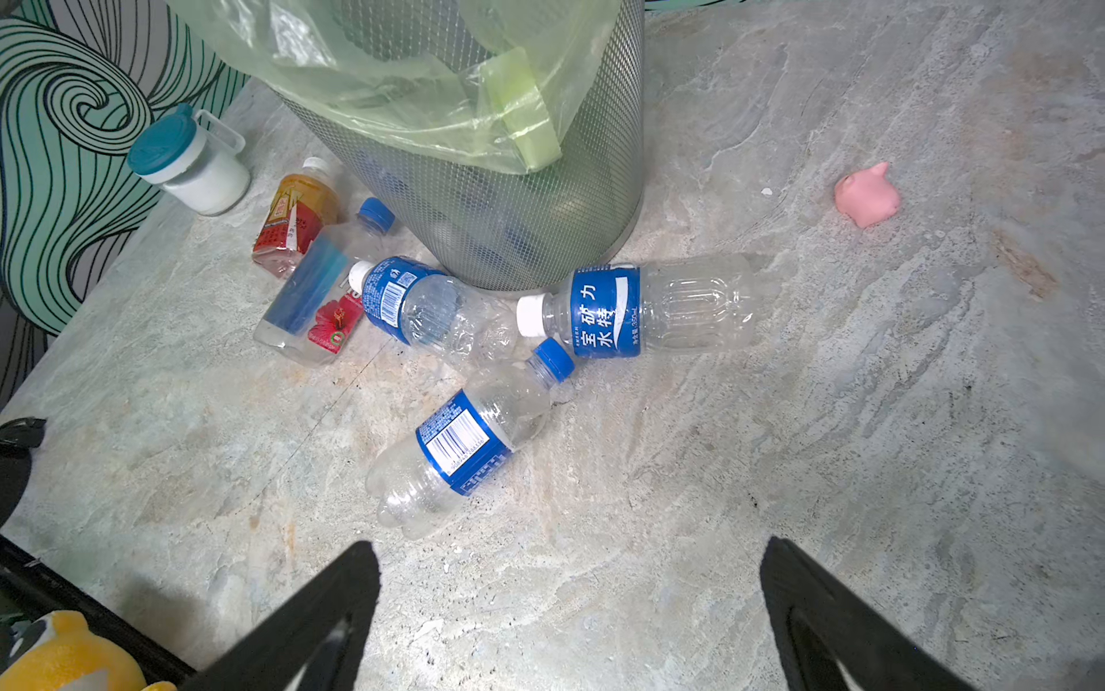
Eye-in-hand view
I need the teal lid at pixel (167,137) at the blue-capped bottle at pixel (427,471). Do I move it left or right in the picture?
right
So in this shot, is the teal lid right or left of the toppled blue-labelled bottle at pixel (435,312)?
left
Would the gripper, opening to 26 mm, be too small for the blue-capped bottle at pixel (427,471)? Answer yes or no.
Yes
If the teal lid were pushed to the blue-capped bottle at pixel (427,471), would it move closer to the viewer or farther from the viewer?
closer
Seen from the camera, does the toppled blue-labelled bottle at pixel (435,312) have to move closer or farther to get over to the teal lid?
farther
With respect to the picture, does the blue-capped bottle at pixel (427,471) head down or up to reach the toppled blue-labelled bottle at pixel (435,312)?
up
